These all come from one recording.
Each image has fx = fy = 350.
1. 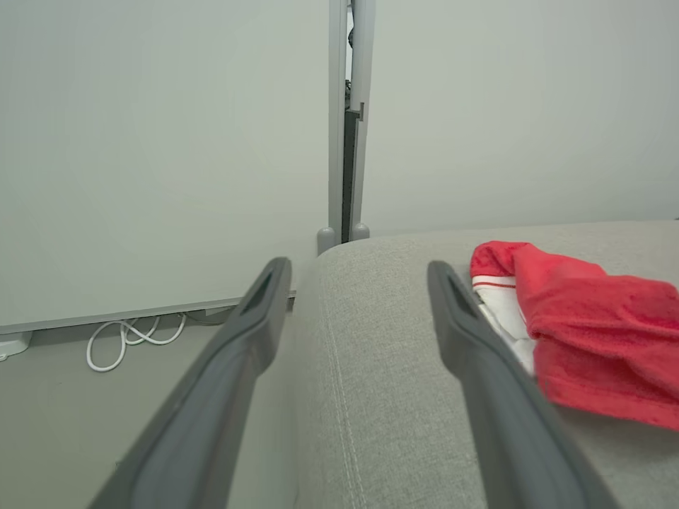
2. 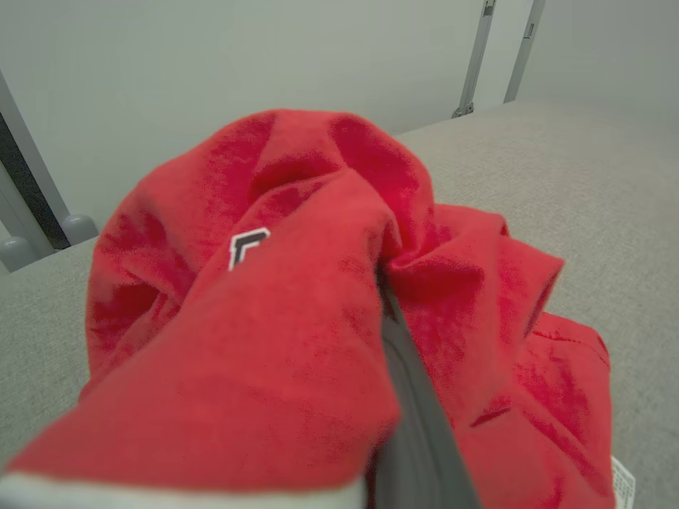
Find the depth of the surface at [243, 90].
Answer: Around 561 millimeters
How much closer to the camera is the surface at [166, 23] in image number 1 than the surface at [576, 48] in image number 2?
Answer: 233 millimeters
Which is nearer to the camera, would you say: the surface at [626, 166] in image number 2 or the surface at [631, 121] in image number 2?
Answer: The surface at [626, 166] in image number 2
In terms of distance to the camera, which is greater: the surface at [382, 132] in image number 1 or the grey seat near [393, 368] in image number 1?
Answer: The surface at [382, 132] in image number 1
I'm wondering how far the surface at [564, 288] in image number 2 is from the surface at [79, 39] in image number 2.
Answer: Around 562 millimeters
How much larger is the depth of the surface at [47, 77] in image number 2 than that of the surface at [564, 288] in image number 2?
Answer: Around 168 millimeters
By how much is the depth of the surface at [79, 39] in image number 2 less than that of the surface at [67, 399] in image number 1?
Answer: 249 millimeters
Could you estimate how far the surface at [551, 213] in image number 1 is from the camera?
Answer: Around 851 millimeters
